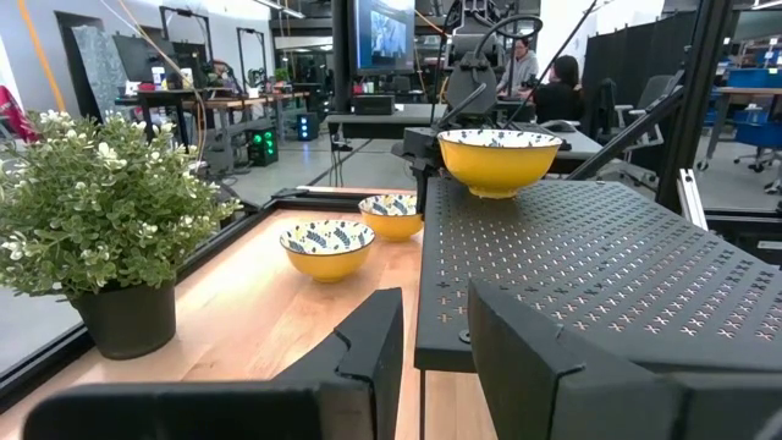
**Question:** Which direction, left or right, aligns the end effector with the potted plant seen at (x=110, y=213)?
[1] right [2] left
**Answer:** [2]

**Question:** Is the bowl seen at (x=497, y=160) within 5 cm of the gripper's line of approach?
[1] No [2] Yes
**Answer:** [1]

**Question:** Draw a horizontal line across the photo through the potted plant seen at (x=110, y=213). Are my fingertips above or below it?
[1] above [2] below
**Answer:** [2]

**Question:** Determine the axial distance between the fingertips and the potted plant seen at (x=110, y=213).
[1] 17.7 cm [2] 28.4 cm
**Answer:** [1]

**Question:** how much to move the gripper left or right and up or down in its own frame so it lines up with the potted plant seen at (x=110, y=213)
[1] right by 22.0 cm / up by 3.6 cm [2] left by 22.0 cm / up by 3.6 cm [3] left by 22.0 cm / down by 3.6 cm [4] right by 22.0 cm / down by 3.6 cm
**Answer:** [3]

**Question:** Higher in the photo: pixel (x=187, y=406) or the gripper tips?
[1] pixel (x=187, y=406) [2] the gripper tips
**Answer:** [2]

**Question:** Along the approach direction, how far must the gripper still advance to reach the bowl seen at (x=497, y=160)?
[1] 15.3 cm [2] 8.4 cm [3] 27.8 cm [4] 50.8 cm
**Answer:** [3]

